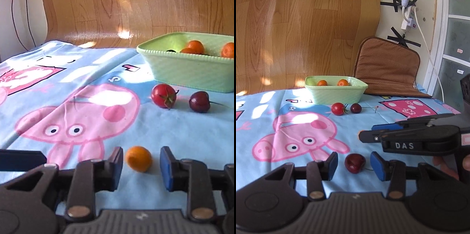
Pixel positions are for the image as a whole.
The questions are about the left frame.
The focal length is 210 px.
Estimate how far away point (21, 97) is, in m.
0.33
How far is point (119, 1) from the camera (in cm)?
51.8
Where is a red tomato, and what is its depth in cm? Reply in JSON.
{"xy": [164, 96], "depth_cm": 24.1}
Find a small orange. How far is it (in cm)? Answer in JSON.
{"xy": [138, 158], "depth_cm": 15.9}
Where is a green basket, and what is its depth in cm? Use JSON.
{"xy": [196, 77], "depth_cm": 27.9}
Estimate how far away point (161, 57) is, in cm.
28.6
